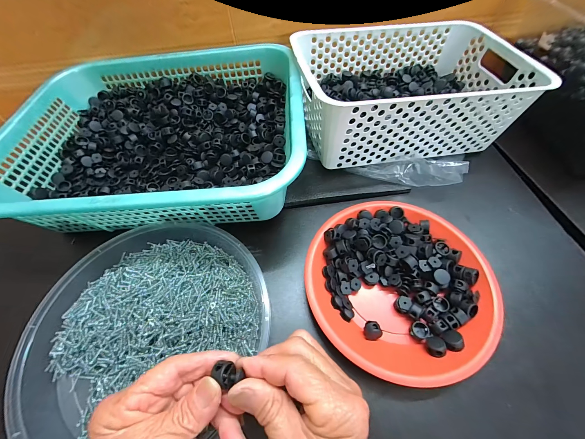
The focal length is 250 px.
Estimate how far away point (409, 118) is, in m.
0.330
